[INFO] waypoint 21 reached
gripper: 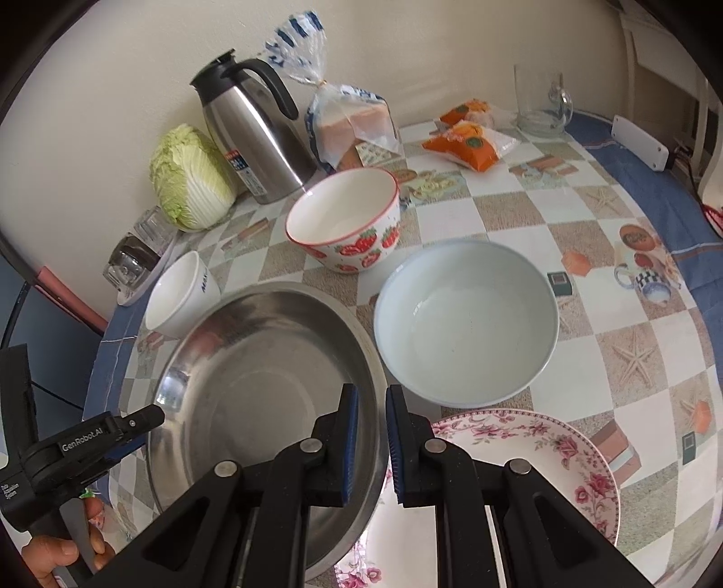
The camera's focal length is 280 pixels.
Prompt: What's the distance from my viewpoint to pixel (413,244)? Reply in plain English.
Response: The depth is 27.2 centimetres.

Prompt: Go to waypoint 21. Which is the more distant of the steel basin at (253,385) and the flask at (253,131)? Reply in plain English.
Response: It would be the flask.

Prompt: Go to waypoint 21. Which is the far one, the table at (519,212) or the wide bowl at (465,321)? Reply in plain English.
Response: Probably the table.

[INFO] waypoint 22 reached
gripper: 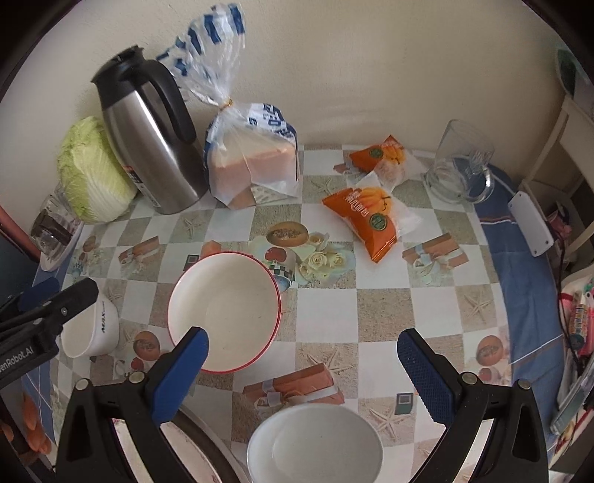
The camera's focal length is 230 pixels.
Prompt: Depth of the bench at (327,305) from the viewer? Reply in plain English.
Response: That's 25.1 centimetres.

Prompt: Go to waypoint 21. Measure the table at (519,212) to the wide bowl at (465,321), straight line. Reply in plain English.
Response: Somewhere around 15.4 centimetres.

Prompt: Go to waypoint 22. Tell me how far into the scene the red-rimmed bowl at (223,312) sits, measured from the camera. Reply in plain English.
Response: 25.2 centimetres, roughly.

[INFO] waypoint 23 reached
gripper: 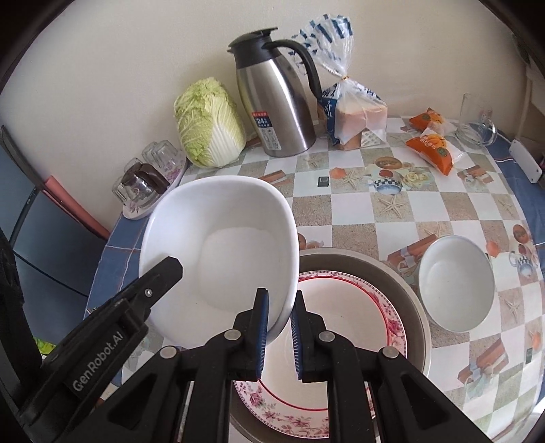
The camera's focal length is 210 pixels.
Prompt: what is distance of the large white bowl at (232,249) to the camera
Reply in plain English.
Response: It's roughly 16.7 centimetres from the lens.

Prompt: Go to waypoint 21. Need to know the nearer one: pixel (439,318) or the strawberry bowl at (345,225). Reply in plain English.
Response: I'd say pixel (439,318).

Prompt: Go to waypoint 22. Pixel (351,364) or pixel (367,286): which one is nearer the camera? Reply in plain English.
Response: Pixel (351,364) is closer to the camera.

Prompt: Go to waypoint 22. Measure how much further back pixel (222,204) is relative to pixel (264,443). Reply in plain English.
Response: Depth difference is 17.8 centimetres.

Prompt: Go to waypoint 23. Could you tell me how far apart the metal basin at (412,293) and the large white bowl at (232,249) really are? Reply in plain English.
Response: I get 18.2 centimetres.

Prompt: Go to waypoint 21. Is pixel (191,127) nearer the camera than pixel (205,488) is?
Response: no

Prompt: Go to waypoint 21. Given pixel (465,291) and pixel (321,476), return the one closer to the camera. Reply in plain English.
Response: Looks like pixel (321,476).

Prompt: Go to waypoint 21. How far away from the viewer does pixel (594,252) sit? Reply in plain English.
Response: Approximately 19.5 centimetres.

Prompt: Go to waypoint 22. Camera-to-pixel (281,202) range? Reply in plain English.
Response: 32.2 centimetres or so.

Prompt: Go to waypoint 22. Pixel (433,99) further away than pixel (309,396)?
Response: yes

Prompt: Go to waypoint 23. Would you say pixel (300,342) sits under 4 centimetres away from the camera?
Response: no

